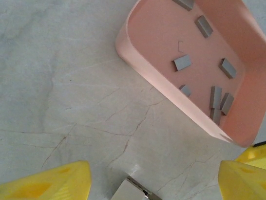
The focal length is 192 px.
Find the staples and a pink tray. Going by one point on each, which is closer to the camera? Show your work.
Staples: at (182, 62), depth: about 20.8 cm
Pink tray: at (161, 85), depth: about 17.5 cm
Depths: 17.5 < 20.8
Answer: pink tray
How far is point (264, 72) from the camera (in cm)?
24.7
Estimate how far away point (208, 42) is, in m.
0.23
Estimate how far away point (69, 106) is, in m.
0.15
